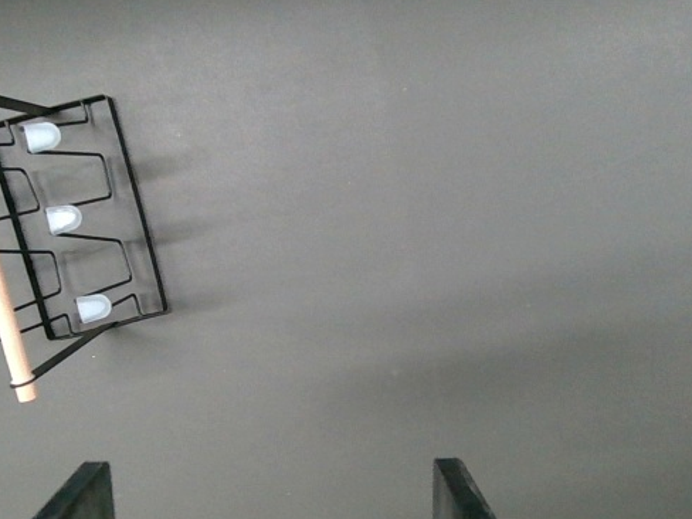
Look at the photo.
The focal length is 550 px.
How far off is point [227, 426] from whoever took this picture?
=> approx. 59.3cm
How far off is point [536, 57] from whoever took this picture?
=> approx. 56.0cm
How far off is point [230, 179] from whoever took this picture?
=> approx. 55.7cm
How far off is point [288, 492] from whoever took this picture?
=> approx. 60.8cm
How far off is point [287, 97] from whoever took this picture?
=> approx. 55.0cm
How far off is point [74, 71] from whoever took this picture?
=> approx. 53.4cm
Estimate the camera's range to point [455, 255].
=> approx. 58.2cm
